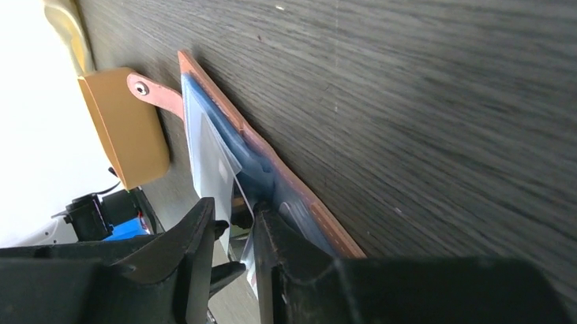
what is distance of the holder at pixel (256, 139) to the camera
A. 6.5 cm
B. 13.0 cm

B.

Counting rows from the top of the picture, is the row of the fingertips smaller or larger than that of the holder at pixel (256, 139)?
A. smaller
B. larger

B.

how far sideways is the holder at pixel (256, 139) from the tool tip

Right 1.0 cm

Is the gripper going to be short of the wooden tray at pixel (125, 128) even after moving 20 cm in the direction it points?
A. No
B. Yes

A.

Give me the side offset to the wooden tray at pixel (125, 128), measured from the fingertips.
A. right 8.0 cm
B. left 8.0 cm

B.

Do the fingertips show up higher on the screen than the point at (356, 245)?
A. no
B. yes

B.

